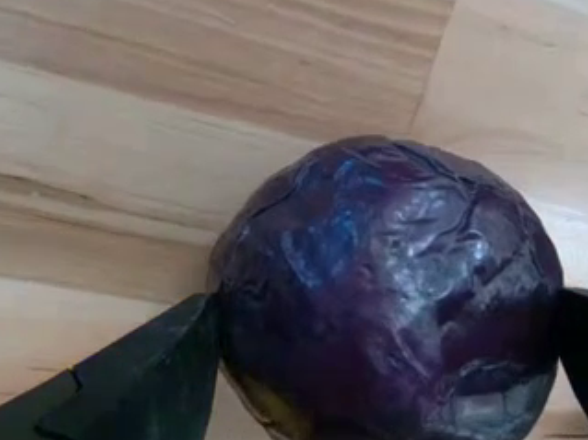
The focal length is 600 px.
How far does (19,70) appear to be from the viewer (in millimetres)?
115

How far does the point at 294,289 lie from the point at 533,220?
4.5cm

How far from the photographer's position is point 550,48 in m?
0.135

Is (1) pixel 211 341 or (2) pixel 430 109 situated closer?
(1) pixel 211 341

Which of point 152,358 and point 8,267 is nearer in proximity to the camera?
point 152,358

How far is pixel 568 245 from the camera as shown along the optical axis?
0.155 metres

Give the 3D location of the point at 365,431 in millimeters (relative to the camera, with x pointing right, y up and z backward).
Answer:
(11, -32, -89)

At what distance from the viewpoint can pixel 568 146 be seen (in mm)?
145

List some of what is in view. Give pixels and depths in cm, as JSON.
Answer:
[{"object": "round dark purple vegetable", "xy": [389, 304], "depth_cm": 8.7}]

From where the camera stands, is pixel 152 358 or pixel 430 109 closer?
pixel 152 358

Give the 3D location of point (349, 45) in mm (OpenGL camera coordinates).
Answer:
(12, 37, -126)

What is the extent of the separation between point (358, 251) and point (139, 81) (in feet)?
0.197

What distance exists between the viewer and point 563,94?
140 mm

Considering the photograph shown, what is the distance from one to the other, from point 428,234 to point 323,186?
1.8 centimetres

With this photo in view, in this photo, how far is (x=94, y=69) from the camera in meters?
0.118

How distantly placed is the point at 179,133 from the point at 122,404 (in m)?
0.068

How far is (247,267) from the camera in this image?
0.098 meters

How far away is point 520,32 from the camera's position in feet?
0.434
